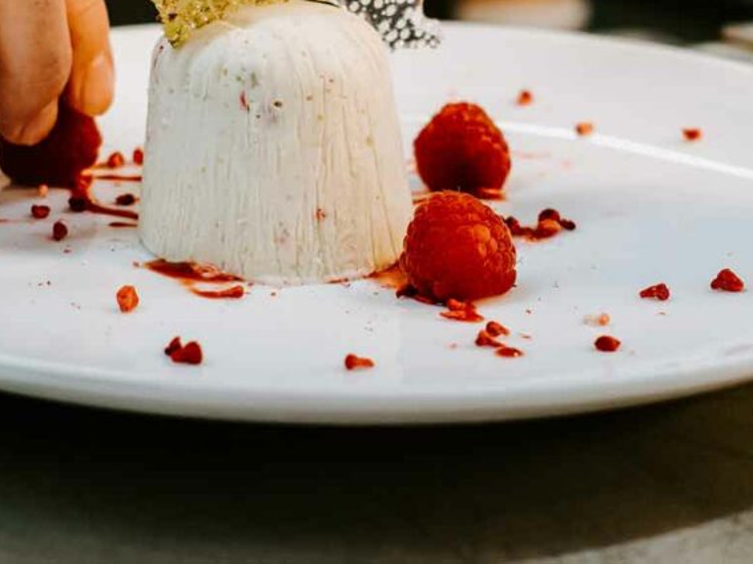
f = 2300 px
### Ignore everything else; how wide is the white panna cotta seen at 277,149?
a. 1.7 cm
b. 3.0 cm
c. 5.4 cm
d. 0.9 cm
c

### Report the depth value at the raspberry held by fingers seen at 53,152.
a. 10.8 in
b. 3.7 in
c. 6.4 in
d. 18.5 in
d

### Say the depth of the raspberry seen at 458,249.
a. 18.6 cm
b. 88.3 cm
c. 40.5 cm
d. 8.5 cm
c

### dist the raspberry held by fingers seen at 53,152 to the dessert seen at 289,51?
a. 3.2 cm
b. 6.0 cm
b

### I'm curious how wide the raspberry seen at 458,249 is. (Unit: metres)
0.021 m

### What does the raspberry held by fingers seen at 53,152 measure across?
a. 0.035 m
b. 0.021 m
b

